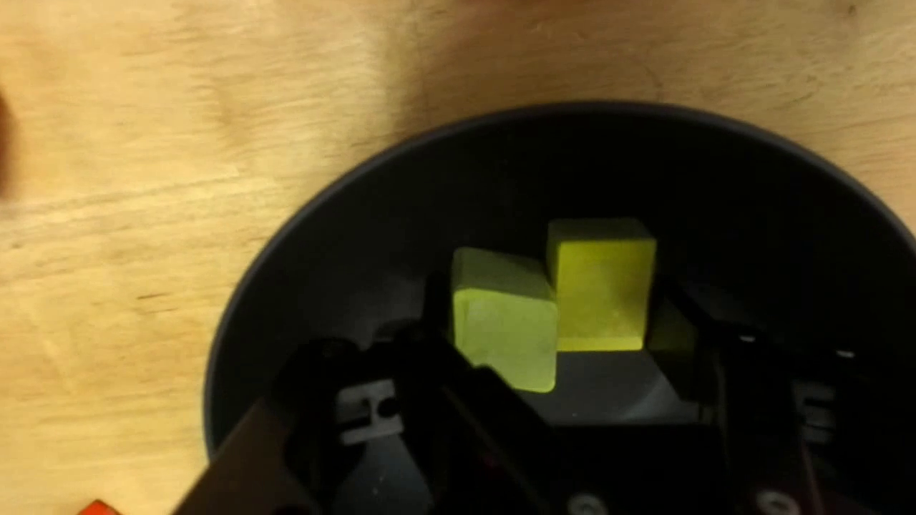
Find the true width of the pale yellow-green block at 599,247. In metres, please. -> I'd estimate 0.028 metres.
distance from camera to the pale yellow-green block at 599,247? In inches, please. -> Roughly 5.7 inches.
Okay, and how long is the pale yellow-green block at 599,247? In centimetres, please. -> It comes to about 3.9 centimetres.
